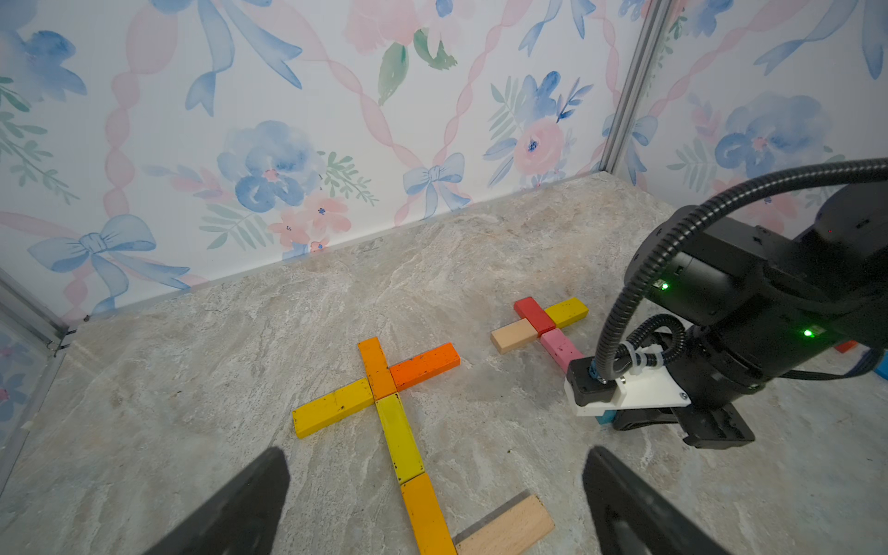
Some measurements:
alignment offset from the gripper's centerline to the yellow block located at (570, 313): Right by 194 mm, then down by 158 mm
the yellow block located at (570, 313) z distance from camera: 456 mm
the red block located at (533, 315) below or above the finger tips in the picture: Above
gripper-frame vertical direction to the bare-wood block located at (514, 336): Down
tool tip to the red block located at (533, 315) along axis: 322 mm
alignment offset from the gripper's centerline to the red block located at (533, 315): Right by 139 mm, then down by 160 mm
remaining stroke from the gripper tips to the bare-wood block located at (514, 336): 289 mm
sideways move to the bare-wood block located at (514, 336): Right by 106 mm
